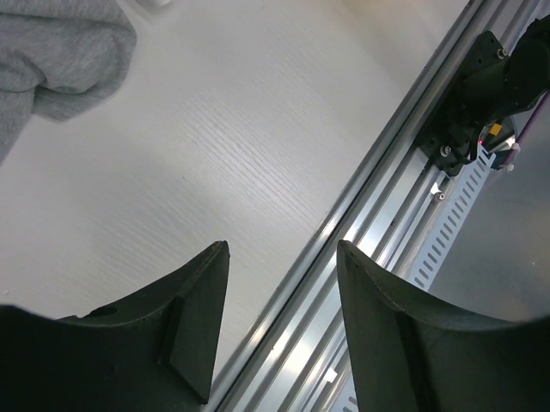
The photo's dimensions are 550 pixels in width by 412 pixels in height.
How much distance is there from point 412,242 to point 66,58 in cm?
35.5

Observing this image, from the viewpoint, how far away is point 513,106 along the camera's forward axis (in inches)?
13.74

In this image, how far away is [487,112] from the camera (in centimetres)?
37.7

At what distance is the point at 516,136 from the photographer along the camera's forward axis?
17.88 inches

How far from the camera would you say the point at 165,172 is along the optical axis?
27.2 cm

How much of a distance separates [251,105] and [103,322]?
0.269m

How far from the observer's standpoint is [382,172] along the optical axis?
1.193 feet

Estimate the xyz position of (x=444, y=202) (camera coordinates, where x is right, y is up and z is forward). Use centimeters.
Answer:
(19.5, 0.5, 39.4)

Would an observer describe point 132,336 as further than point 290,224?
No

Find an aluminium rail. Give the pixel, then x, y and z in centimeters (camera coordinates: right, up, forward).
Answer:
(378,197), at (10.7, 0.9, 36.2)

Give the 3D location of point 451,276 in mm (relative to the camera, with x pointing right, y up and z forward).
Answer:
(205, -84, 397)

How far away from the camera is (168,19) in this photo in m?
0.276

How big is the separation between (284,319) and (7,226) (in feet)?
0.751

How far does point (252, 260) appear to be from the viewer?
30.1cm

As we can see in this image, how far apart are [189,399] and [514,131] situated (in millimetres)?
526

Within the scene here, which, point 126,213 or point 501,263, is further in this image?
point 501,263

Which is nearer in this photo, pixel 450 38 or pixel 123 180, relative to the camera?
pixel 123 180

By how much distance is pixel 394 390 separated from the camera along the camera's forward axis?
2.90 inches
